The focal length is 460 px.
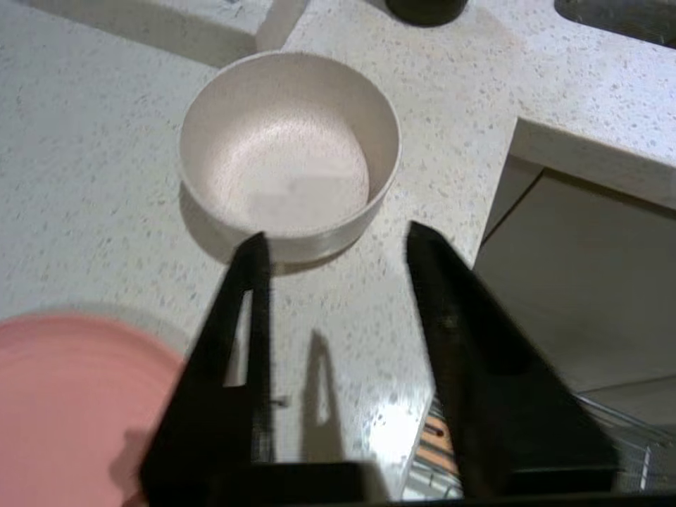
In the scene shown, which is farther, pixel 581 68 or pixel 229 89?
pixel 581 68

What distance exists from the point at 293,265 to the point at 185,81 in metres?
0.142

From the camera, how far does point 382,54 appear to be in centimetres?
29.9

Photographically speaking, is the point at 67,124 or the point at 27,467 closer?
the point at 27,467

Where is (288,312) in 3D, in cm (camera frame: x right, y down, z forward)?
(-2.7, 3.1, 23.9)

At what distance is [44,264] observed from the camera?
0.791ft

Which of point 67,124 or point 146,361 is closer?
point 146,361

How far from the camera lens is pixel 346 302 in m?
0.243

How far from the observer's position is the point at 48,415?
0.674 feet

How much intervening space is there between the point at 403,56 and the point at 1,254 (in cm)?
26.8

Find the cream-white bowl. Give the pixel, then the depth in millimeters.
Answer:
(289,151), 266 millimeters

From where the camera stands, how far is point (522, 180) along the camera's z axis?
360 mm

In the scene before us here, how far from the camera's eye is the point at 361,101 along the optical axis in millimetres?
241

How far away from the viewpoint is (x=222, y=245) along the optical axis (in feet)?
0.818

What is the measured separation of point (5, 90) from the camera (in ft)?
0.910

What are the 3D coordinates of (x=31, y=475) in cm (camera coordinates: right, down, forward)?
(-14.2, 10.3, 19.9)

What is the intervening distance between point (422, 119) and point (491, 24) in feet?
0.298

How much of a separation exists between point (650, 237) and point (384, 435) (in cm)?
28.7
